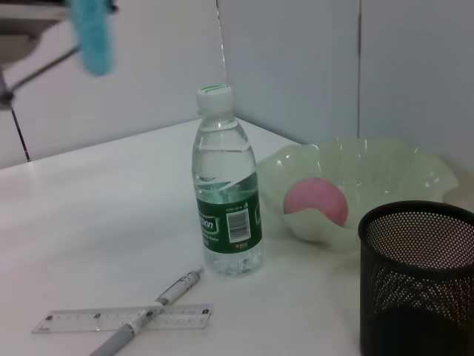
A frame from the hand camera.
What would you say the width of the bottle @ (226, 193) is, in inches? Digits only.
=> 2.3
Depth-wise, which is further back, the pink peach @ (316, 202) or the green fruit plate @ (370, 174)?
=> green fruit plate
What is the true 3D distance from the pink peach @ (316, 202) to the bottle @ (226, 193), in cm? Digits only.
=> 10.6
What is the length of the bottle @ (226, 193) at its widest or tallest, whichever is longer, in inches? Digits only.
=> 7.2
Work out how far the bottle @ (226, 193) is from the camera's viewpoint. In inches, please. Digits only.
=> 15.7
